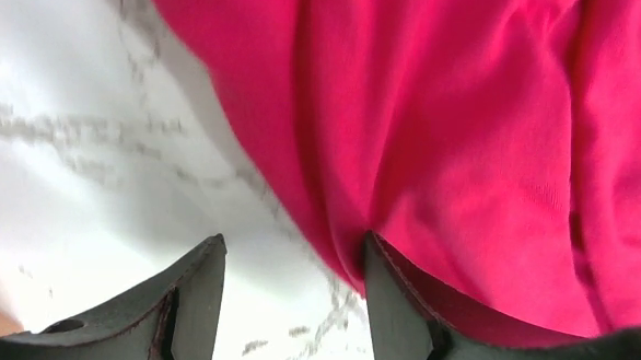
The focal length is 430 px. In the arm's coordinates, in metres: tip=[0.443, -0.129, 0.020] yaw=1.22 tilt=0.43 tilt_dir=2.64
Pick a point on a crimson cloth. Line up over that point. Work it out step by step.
Crimson cloth: pixel (428, 85)
Going straight down, the gripper lands at: (291, 235)
Offset right in the image ≈ 0.041 m
Offset up in the image ≈ 0.053 m
Image right, in the arm's axes = (cos(yaw), sin(yaw)) = (cos(1.22), sin(1.22)) = (0.344, 0.939)
Image up, in the arm's axes = (-sin(yaw), cos(yaw)) = (-0.939, 0.344)
Move = offset right × image right + offset up × image up = 0.041 × (0.344, 0.939) + 0.053 × (-0.939, 0.344) = (-0.036, 0.057) m
Goal = tip + move = (0.443, -0.129) + (-0.036, 0.057) = (0.407, -0.072) m
Length of the move = √((-0.036)² + 0.057²) = 0.067 m
Lined up to begin with (within 0.02 m)? 0.067 ≥ 0.02, so no
